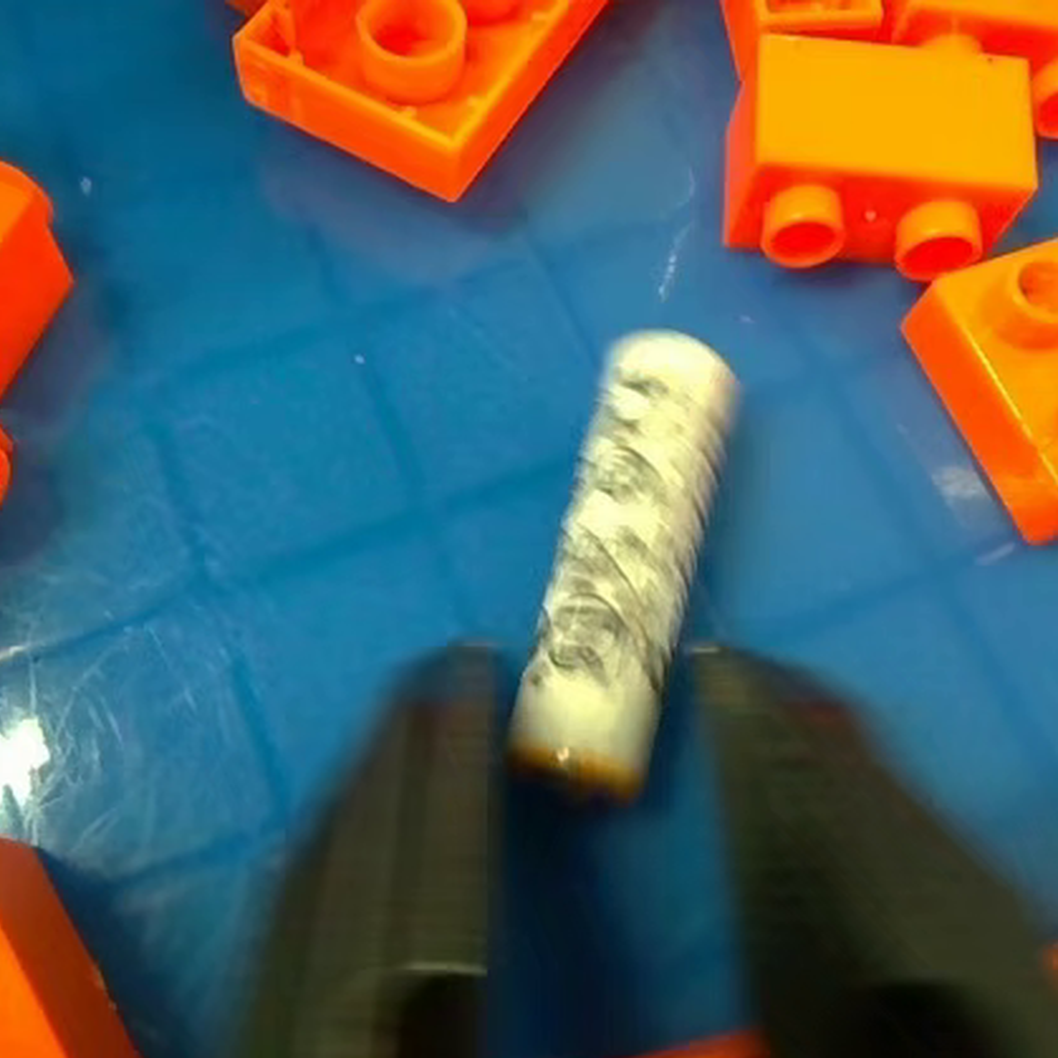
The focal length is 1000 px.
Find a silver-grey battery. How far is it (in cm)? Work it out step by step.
Position in the image: (622, 554)
Edges: (560, 543), (692, 575)
Size in pixels = √((692 - 560)² + (575 - 543)²) = 136 px
Real size ≈ 1.4 cm
Depth = focal length · real size / size in pixels = 1000 · 1.4 / 136 = 10.3 cm
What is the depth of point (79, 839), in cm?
10.2
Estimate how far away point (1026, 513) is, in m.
0.114
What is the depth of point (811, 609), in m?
0.113
